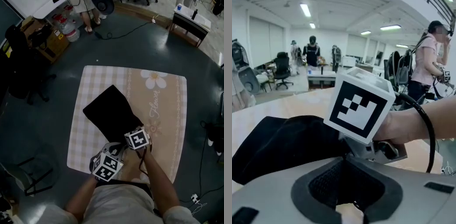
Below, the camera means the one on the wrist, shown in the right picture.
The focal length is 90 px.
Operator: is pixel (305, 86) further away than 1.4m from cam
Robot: yep
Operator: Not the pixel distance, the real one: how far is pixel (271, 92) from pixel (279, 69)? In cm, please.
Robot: 88cm
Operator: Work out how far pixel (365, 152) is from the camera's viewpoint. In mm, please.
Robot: 119mm
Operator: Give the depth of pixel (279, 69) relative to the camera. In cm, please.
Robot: 254cm
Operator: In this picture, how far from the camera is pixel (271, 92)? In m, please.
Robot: 2.33m
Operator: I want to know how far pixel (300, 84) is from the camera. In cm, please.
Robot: 311cm
